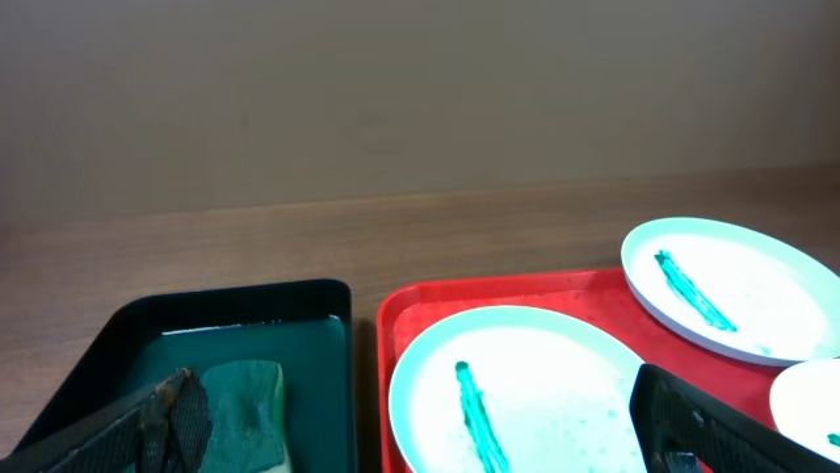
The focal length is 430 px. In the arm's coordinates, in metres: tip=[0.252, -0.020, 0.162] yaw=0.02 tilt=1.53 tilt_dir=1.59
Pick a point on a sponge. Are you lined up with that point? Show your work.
Sponge: at (242, 402)
Where the gripper would land if it went straight down: below the picture
Offset right in the picture ≈ -0.113 m
Offset up in the picture ≈ 0.117 m
Picture right, in the arm's axes = (cos(yaw), sin(yaw)) = (cos(0.02), sin(0.02)) = (1.000, 0.020)
Picture up, in the arm's axes = (-sin(yaw), cos(yaw)) = (-0.020, 1.000)
Move = offset right × picture right + offset up × picture up = -0.113 × (1.000, 0.020) + 0.117 × (-0.020, 1.000) = (-0.115, 0.115) m
Target = tip + move = (0.252, -0.020) + (-0.115, 0.115) = (0.137, 0.095) m
Length of the move = √((-0.115)² + 0.115²) = 0.163 m
Lined up (within 0.02 m)? 0.163 ≥ 0.02, so no
